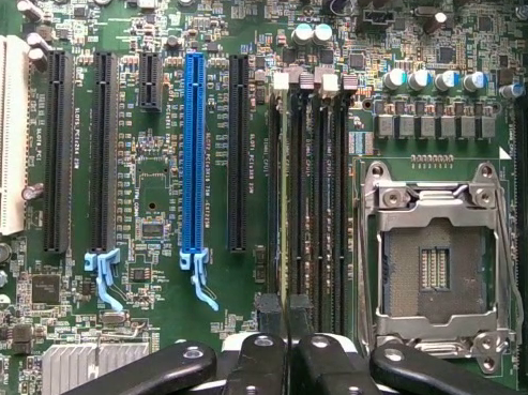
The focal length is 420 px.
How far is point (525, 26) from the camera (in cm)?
21.9
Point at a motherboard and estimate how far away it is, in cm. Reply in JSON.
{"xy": [181, 147], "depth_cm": 20.2}
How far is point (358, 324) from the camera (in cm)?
20.3
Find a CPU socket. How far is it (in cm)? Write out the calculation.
Position in the image: (433, 241)
Edges: (359, 267), (512, 267)
Apparent span = 512 - 359 = 153 px
True span ≈ 7.9 cm
Distance = focal length · true span / apparent span = 420 · 7.9 / 153 = 21.7 cm
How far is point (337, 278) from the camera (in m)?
0.203
